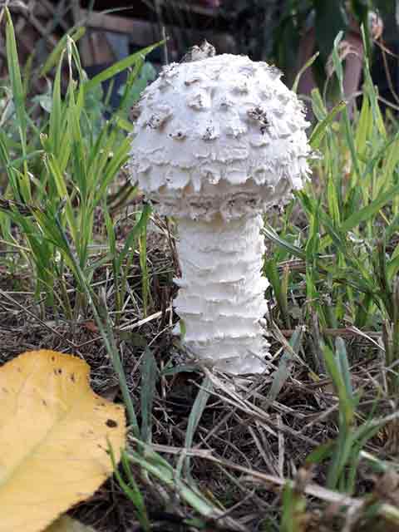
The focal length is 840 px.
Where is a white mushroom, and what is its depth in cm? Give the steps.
Pixel: (219, 192)
Edge pixels: (217, 57), (224, 369)
Apparent size = √((224 - 217)² + (369 - 57)²) = 312 px
True size ≈ 12.3 cm
Depth = focal length × true size / apparent size = 840 × 12.3 / 312 = 33.1 cm
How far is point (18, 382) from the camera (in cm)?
31.4
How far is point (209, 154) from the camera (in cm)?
32.0
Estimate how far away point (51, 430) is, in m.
0.299
